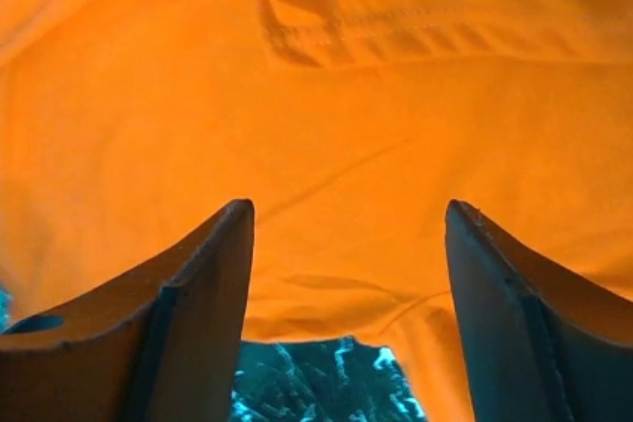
> How far is it, along the gripper's heading, from the fingertips to the orange cloth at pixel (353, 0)?
Estimated 106 mm.
> what's the side-to-side gap from the fingers to the orange cloth
About 2 mm to the right, I think.
